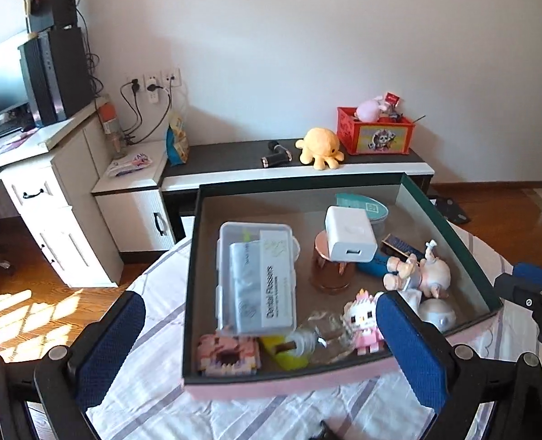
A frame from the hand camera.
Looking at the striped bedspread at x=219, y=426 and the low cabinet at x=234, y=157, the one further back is the low cabinet.
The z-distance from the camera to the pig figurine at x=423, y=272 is 24.5 centimetres.
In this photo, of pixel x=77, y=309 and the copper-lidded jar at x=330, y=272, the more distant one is pixel x=77, y=309.
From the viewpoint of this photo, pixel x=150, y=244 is 114.7 centimetres away.
